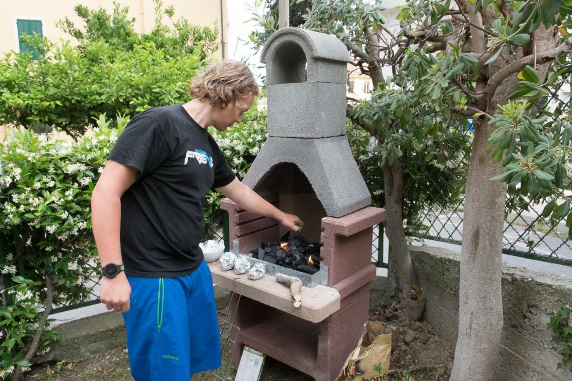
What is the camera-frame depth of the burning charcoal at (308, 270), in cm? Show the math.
Opposite edges: (297, 267), (319, 270)
True size across the line of sight ~ 14.4 cm
Apparent size = sqrt((319 - 297)**2 + (270 - 267)**2) = 22 px
Focal length ~ 410 px
Depth = focal length * true size / apparent size = 410 * 14.4 / 22 = 268.4 cm
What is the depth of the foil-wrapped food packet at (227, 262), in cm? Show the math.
Opposite edges: (227, 251), (227, 270)
True size across the line of sight ~ 13.4 cm
Apparent size = 270 - 251 = 19 px
Depth = focal length * true size / apparent size = 410 * 13.4 / 19 = 289.2 cm
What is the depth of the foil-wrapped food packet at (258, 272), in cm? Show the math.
Opposite edges: (248, 271), (266, 271)
True size across the line of sight ~ 11.3 cm
Apparent size = 266 - 248 = 18 px
Depth = focal length * true size / apparent size = 410 * 11.3 / 18 = 257.4 cm
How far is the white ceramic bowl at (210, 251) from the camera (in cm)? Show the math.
Opposite edges: (203, 254), (224, 246)
True size across the line of sight ~ 17.1 cm
Apparent size = sqrt((224 - 203)**2 + (254 - 246)**2) = 22 px
Depth = focal length * true size / apparent size = 410 * 17.1 / 22 = 318.7 cm
